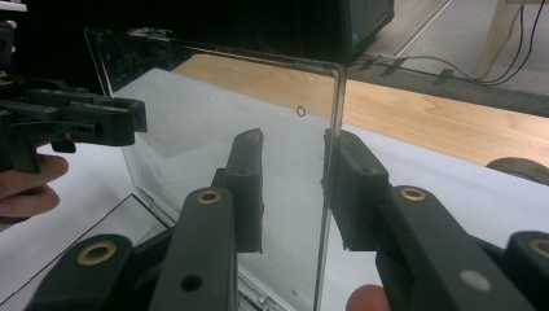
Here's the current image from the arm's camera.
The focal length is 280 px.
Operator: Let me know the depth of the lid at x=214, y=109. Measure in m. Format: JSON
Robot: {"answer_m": 0.125}
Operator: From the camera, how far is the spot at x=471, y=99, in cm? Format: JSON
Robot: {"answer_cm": 120.8}
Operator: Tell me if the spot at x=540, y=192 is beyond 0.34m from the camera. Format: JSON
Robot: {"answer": false}
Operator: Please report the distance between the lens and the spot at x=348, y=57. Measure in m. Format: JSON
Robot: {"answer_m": 1.499}
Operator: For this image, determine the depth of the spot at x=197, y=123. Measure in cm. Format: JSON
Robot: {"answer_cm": 14.6}
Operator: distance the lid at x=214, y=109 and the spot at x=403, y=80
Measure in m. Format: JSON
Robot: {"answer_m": 1.493}
